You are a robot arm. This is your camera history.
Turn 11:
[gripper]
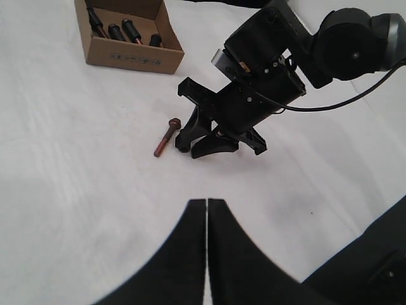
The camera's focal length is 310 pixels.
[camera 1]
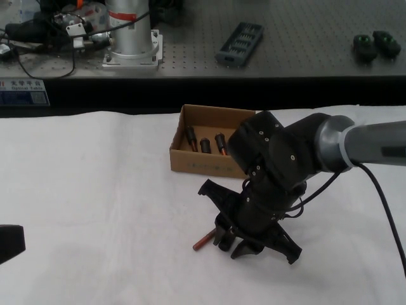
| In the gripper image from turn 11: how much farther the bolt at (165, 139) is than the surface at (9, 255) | 15.0 cm. |
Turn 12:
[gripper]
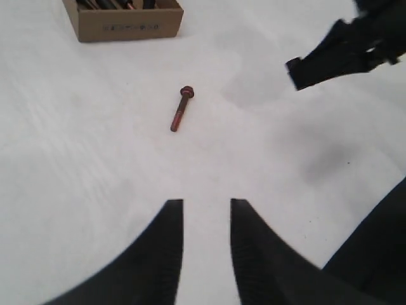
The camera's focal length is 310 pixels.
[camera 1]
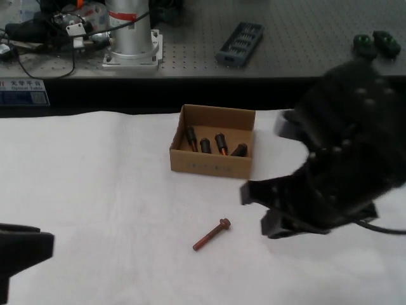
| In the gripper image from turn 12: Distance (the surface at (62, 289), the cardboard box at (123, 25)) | 32.8 cm. |
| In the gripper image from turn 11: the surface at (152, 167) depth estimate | 42.5 cm. |
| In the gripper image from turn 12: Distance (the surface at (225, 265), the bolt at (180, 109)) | 19.7 cm. |
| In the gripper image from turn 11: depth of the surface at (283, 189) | 51.2 cm. |
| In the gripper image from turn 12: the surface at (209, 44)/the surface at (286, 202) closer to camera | The surface at (286, 202). |
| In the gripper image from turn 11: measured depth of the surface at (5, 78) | 40.2 cm. |
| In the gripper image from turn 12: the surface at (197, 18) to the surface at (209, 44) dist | 6.3 cm. |
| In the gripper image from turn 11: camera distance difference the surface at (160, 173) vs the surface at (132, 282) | 36.0 cm. |
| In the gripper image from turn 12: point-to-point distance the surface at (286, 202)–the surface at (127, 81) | 26.3 cm. |
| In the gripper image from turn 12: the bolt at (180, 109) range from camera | 41.3 cm. |
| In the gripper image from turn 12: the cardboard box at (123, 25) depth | 43.5 cm. |
